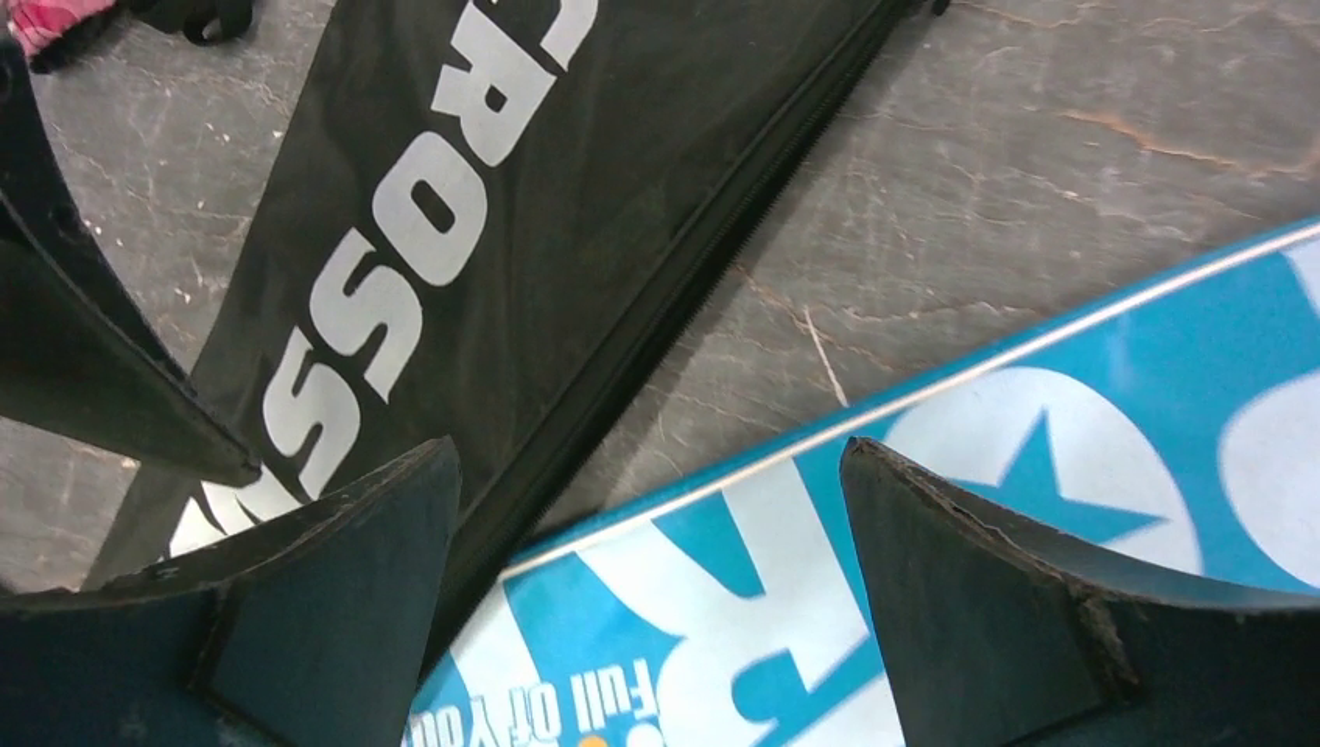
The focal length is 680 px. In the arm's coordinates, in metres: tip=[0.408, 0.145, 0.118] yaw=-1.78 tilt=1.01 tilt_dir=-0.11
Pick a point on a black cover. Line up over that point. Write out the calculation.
Black cover: pixel (542, 151)
Spot straight below the gripper: (700, 450)
Offset right in the image ≈ -0.051 m
Offset up in the image ≈ 0.105 m
Image right, in the arm's axes = (cos(yaw), sin(yaw)) = (cos(-1.78), sin(-1.78)) = (-0.208, -0.978)
Image up, in the arm's axes = (-sin(yaw), cos(yaw)) = (0.978, -0.208)
Move = offset right · image right + offset up · image up = -0.051 · (-0.208, -0.978) + 0.105 · (0.978, -0.208) = (0.113, 0.028) m
Goal = tip + move = (0.408, 0.145) + (0.113, 0.028) = (0.521, 0.173) m
Distance to move = √(0.113² + 0.028²) = 0.116 m
Lined up to begin with (within 0.02 m)? 0.116 ≥ 0.02, so no
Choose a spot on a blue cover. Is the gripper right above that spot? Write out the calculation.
Blue cover: pixel (671, 631)
Spot straight below the gripper: (700, 450)
Offset right in the image ≈ -0.010 m
Offset up in the image ≈ -0.063 m
Image right, in the arm's axes = (cos(yaw), sin(yaw)) = (cos(-1.78), sin(-1.78)) = (-0.208, -0.978)
Image up, in the arm's axes = (-sin(yaw), cos(yaw)) = (0.978, -0.208)
Move = offset right · image right + offset up · image up = -0.010 · (-0.208, -0.978) + (-0.063) · (0.978, -0.208) = (-0.060, 0.023) m
Goal = tip + move = (0.408, 0.145) + (-0.060, 0.023) = (0.348, 0.168) m
Distance to move = √((-0.060)² + 0.023²) = 0.064 m
Lined up (within 0.02 m)? 0.064 ≥ 0.02, so no
